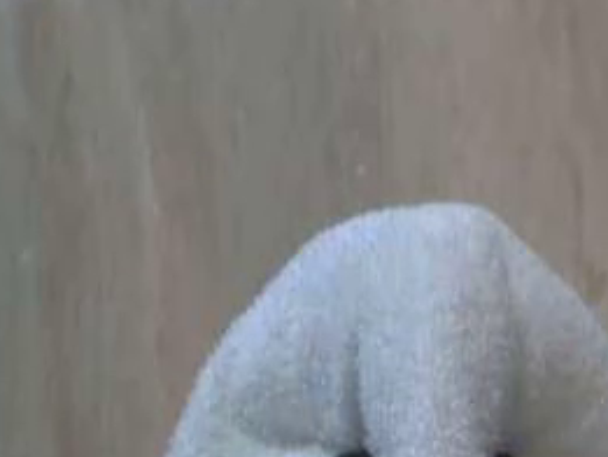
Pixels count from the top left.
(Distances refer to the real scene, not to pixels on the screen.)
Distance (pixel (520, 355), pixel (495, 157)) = 17.7 centimetres.
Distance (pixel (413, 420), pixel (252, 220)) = 21.1 centimetres.
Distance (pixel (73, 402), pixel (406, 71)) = 21.0 centimetres.
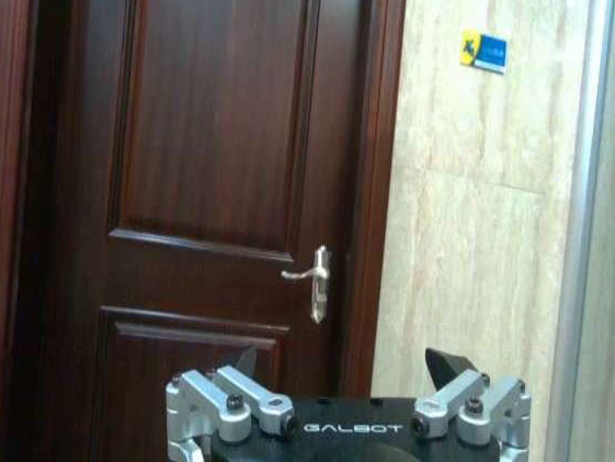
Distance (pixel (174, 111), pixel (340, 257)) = 47.0 centimetres.
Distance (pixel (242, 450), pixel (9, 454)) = 88.7 centimetres.
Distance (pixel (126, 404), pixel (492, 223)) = 92.5 centimetres.
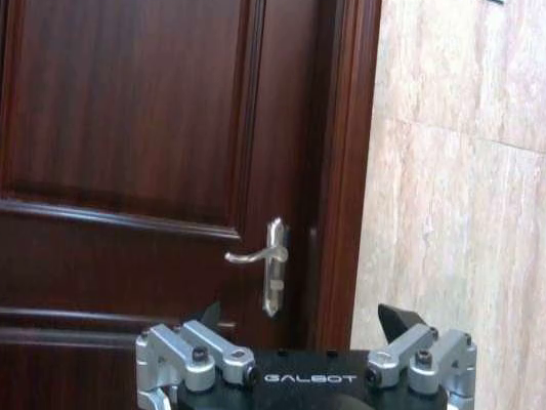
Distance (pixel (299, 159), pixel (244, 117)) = 12.5 centimetres.
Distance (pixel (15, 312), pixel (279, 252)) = 44.7 centimetres.
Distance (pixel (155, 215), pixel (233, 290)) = 17.7 centimetres.
